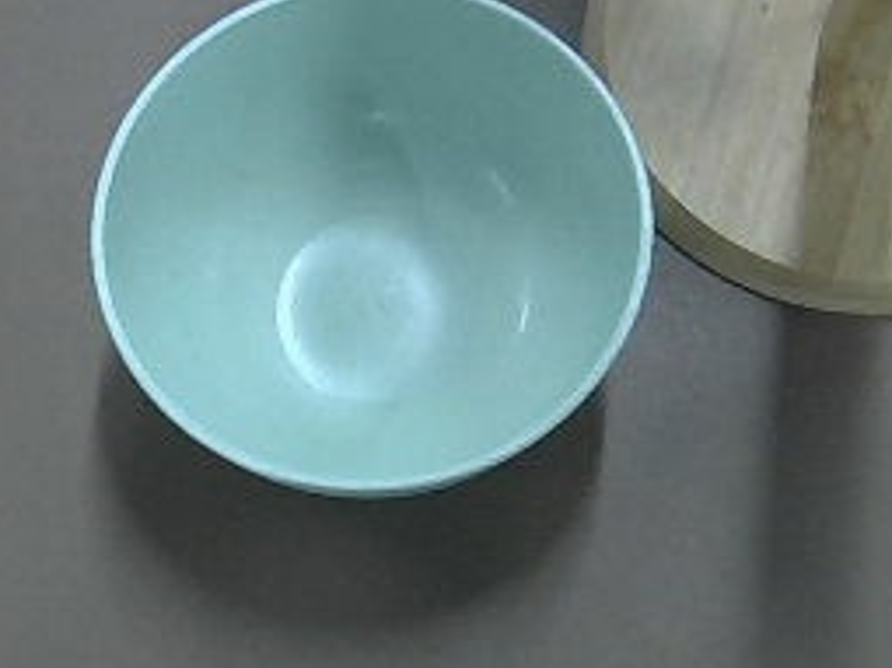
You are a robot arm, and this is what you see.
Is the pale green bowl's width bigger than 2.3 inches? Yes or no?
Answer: Yes
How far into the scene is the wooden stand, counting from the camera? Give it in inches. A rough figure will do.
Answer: 16 inches
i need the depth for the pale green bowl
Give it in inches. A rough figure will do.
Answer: 17 inches
